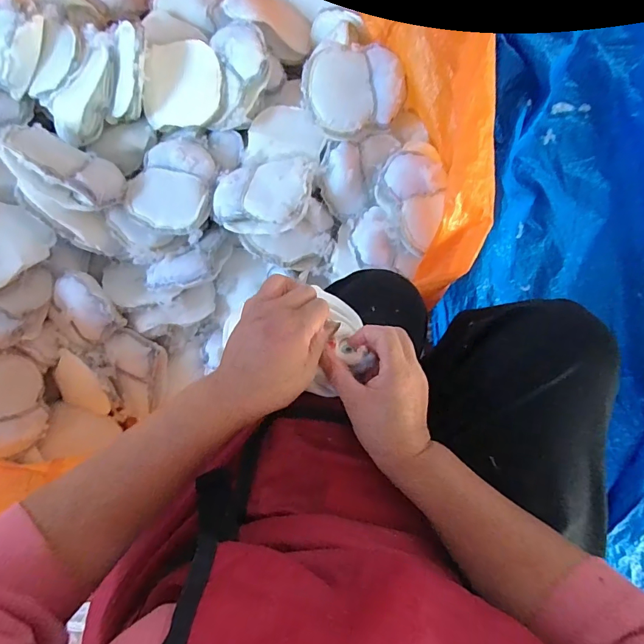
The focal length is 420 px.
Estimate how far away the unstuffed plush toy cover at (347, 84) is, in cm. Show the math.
Endpoints: (302, 89), (404, 89)
True span ~ 17.4 cm
Span in pixels = 404 - 302 = 102 px
Depth = focal length * true span / span in pixels = 420 * 17.4 / 102 = 71.6 cm
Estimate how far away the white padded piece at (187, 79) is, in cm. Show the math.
Endpoints: (182, 41), (182, 128)
True span ~ 15.5 cm
Span in pixels = 128 - 41 = 87 px
Depth = focal length * true span / span in pixels = 420 * 15.5 / 87 = 74.8 cm
